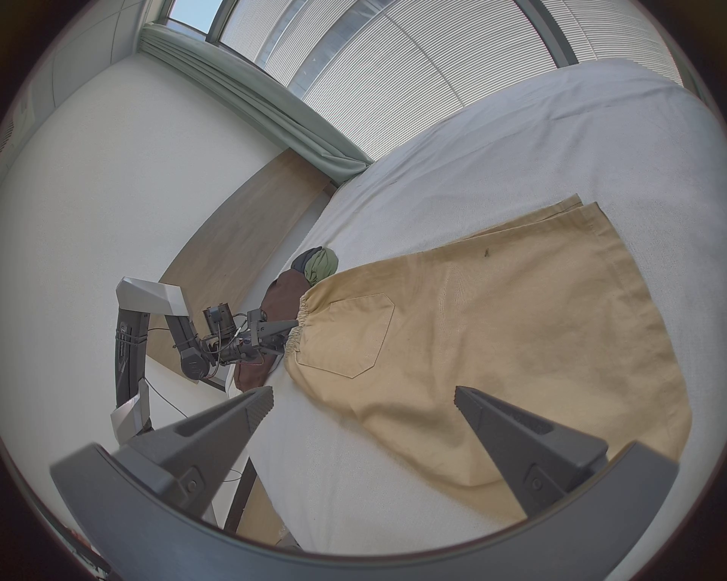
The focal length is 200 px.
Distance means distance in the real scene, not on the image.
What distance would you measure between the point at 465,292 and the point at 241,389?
24.68 inches

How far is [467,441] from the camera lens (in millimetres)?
120

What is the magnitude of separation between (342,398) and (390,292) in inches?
5.82

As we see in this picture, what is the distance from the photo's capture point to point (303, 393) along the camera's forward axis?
0.998 feet

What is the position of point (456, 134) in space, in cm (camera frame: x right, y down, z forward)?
(30.1, -50.3, 48.8)

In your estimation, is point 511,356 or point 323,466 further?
point 323,466

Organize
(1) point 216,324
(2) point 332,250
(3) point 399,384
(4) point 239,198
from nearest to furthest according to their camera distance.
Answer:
(3) point 399,384 → (1) point 216,324 → (2) point 332,250 → (4) point 239,198

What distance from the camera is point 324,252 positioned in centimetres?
56.7

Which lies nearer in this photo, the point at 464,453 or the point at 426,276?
the point at 464,453

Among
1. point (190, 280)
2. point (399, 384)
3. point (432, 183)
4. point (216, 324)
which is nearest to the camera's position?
point (399, 384)

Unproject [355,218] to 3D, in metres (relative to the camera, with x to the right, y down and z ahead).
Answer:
(-0.021, -0.239, 0.620)

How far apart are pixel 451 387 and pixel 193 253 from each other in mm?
1104

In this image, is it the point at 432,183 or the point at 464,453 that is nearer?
the point at 464,453

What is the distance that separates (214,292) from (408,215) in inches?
35.80

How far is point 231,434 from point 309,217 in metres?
1.293

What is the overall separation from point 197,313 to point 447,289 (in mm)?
1003

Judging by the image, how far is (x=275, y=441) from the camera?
27.7 cm

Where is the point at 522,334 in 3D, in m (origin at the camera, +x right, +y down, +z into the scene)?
(0.135, 0.037, 0.135)

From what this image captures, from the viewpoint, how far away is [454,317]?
19.3 centimetres

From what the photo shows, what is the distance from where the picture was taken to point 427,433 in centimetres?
13.5

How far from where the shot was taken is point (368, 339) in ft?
0.809

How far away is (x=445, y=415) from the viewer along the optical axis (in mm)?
136

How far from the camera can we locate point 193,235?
0.761 m
